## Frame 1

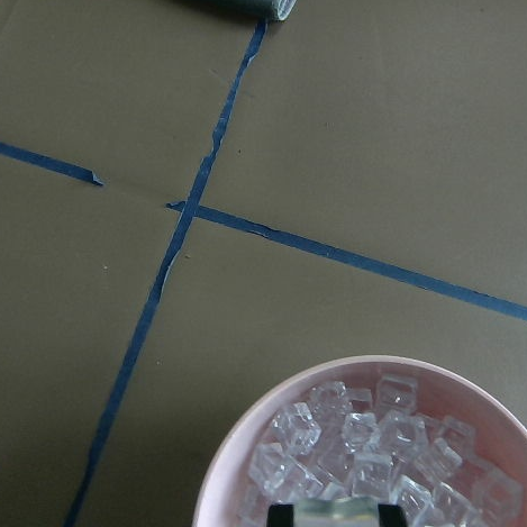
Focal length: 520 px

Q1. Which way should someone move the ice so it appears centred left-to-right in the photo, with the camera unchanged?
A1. Left

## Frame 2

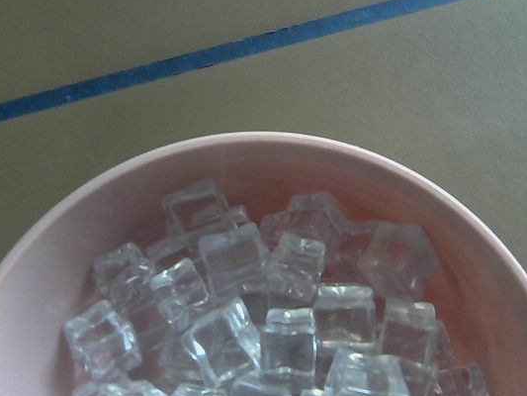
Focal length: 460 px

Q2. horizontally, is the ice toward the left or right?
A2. Right

